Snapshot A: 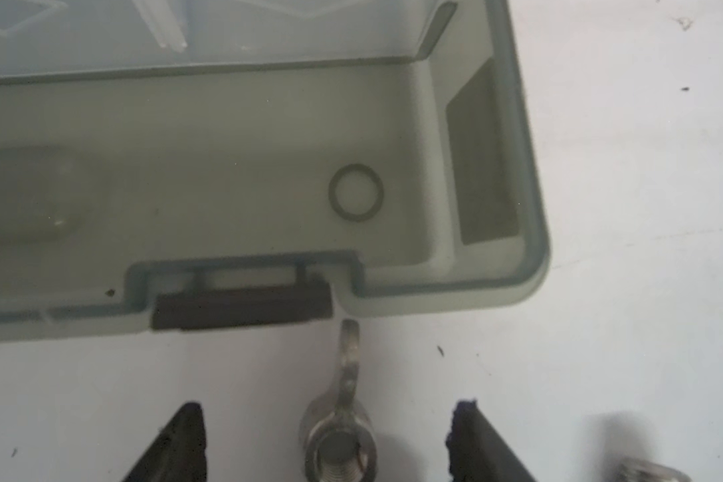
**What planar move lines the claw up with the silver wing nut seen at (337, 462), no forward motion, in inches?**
0.1 inches right and 0.6 inches down

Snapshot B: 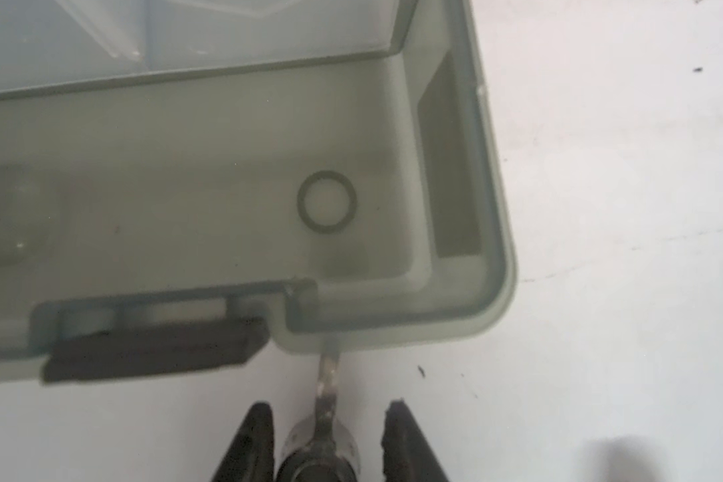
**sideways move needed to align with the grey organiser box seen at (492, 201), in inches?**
1.0 inches right

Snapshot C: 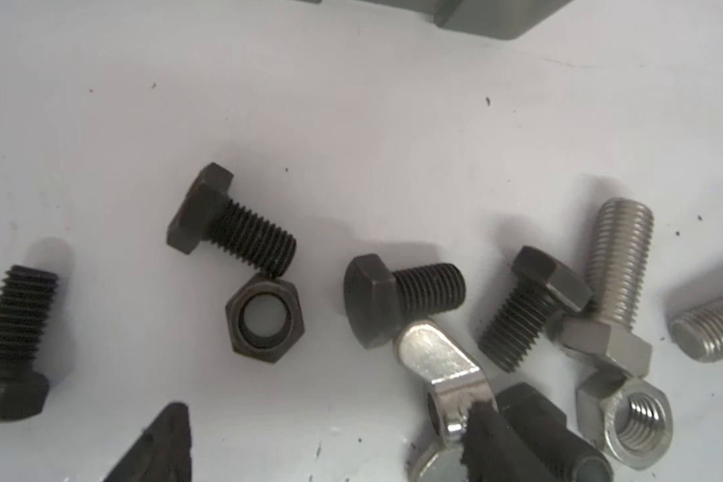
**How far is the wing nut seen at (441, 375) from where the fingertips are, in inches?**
1.8 inches

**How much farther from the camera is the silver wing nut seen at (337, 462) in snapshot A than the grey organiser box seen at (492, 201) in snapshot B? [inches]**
1.3 inches

